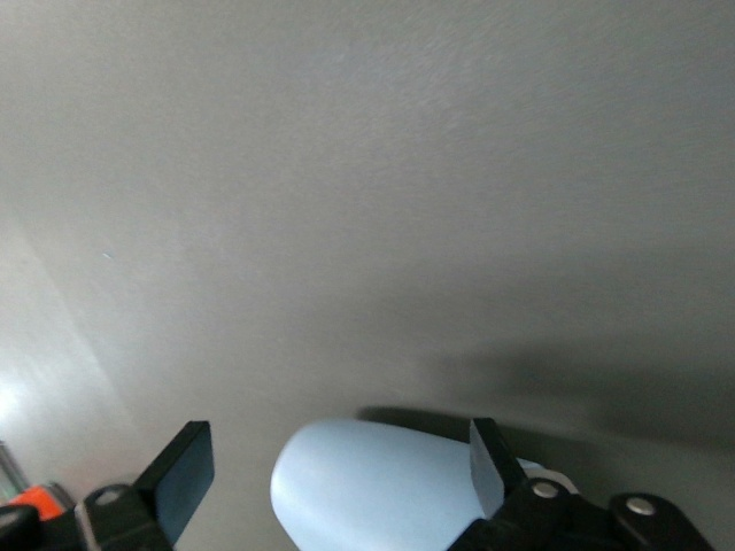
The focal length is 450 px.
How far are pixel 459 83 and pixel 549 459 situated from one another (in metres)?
0.146

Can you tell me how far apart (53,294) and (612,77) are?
1.626 feet

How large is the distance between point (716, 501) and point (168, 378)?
343 millimetres

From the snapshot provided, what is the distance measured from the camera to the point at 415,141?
0.529 feet

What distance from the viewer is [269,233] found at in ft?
0.734

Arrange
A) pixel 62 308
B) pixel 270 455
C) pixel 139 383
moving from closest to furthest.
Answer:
pixel 270 455 < pixel 139 383 < pixel 62 308

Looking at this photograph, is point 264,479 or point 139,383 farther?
point 139,383

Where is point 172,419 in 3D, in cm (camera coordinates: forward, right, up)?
(37.6, -16.8, -11.8)

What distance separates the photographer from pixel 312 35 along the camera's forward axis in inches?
6.67

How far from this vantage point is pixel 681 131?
117 millimetres

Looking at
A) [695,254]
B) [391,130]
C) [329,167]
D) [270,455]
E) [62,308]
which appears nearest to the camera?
[695,254]

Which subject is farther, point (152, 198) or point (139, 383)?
point (139, 383)

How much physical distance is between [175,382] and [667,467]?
1.059 feet

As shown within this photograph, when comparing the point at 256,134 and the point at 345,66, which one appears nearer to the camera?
the point at 345,66

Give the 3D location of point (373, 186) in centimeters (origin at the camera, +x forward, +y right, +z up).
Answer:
(17.8, 0.1, 3.8)

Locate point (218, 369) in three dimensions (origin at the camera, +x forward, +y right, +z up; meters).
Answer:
(0.301, -0.103, -0.060)

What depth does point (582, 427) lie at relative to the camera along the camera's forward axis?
164 millimetres

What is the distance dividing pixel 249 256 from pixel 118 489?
0.153 m

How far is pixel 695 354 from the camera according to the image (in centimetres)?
13.4

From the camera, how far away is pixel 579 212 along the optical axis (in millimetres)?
139

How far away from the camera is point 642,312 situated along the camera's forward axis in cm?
13.8

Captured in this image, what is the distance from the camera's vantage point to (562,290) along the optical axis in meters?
0.150

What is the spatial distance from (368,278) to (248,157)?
8.3 centimetres
